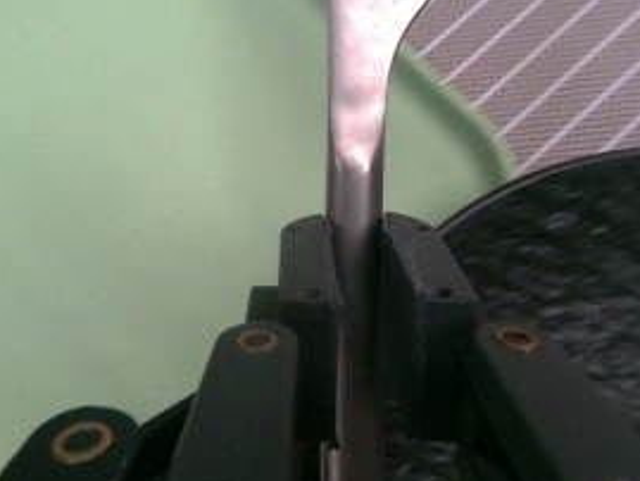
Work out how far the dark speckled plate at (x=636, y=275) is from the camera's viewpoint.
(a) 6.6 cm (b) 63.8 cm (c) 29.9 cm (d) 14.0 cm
d
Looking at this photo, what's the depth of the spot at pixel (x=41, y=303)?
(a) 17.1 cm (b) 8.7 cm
a
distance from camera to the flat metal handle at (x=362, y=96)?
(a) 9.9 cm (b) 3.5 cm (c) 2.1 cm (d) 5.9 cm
a
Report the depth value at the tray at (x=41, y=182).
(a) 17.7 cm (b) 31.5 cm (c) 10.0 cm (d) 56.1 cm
a
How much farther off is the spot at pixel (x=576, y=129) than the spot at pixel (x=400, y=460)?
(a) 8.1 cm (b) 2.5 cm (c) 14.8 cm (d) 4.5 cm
d
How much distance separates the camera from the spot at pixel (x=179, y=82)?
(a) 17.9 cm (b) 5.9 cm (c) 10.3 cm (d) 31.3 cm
a
